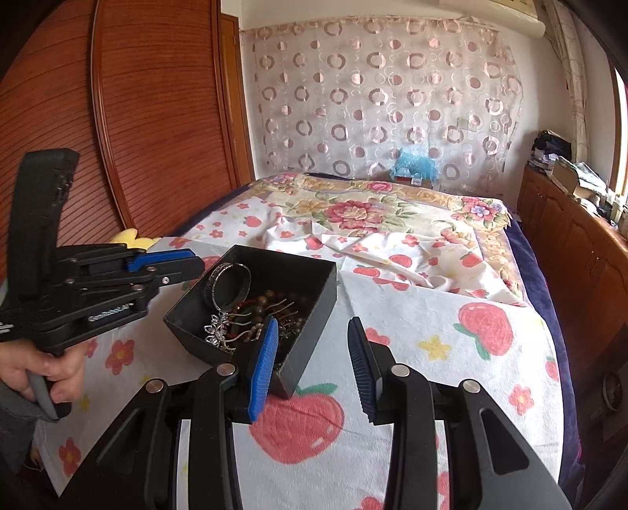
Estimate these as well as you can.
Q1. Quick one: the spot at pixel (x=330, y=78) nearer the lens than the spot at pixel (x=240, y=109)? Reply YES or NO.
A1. YES.

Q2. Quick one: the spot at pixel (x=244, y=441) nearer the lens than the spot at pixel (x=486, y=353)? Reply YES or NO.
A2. YES.

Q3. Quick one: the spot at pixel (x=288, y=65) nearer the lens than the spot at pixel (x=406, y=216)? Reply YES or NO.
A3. NO.

